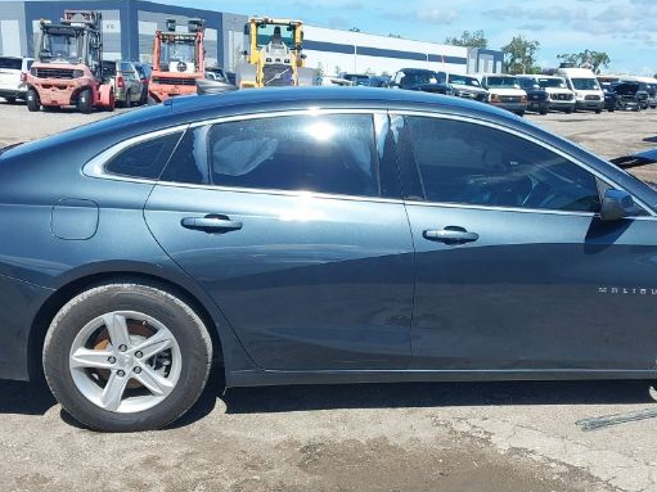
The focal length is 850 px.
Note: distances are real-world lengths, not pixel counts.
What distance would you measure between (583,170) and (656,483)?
1565 mm

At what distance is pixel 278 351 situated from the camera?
4.08 meters

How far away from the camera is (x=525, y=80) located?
1659 inches

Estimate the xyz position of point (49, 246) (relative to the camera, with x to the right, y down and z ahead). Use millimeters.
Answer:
(-1254, 4, 3946)

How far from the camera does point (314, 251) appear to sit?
3.97m

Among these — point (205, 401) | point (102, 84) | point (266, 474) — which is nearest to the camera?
point (266, 474)

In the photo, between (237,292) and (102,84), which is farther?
(102,84)

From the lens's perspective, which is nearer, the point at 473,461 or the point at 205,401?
the point at 473,461

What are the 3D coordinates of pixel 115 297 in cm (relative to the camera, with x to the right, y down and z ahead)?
(-97, 24, 396)

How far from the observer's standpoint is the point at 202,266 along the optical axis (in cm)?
396

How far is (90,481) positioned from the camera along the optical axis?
3.67 metres

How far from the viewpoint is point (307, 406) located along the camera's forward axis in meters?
4.45

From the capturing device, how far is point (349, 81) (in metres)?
40.4

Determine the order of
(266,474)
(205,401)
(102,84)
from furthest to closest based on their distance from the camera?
1. (102,84)
2. (205,401)
3. (266,474)

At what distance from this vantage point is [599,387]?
15.6 feet

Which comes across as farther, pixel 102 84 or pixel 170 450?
pixel 102 84

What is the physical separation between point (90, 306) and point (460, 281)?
172 cm

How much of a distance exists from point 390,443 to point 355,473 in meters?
0.34

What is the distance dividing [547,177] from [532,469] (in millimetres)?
1444

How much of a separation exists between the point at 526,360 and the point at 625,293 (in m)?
0.60

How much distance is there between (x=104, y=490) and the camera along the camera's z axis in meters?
3.60

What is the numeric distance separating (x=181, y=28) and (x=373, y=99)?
27723 mm

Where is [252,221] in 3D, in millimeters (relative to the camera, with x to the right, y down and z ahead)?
(-349, -111, 3985)
